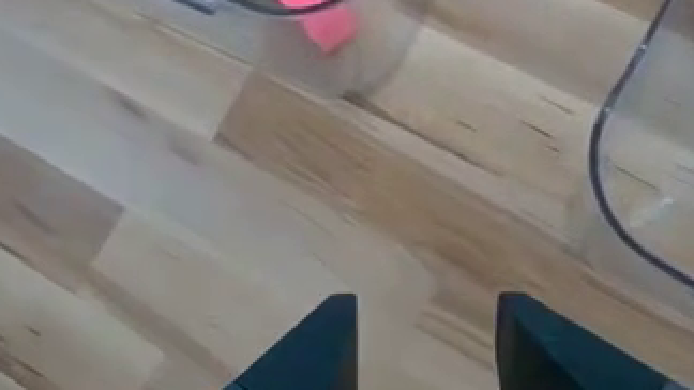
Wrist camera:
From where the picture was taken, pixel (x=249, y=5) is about 32.9 cm away.
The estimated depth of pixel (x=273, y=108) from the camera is 31.7 cm.
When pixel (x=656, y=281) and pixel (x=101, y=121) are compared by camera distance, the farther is pixel (x=101, y=121).
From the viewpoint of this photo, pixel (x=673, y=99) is 29.2 cm away.
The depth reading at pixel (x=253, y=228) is 30.6 cm.
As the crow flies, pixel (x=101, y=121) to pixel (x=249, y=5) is 8.7 cm.
